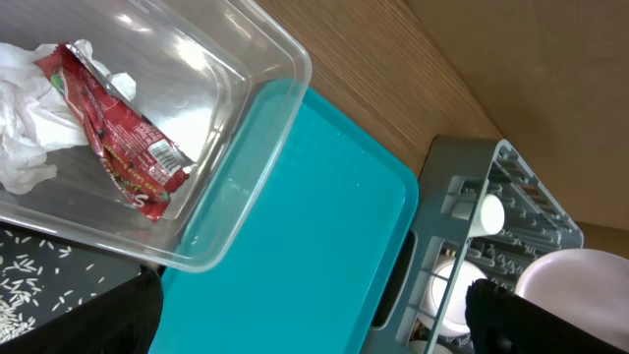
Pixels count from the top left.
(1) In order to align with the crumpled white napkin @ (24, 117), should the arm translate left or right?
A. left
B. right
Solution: A
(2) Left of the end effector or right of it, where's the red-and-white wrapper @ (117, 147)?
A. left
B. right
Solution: A
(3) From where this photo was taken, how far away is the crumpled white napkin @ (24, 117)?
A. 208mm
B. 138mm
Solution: A
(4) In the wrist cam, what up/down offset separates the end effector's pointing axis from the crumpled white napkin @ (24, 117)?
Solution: 17mm up.
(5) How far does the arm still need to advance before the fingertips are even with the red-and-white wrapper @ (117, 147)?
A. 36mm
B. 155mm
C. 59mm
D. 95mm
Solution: B
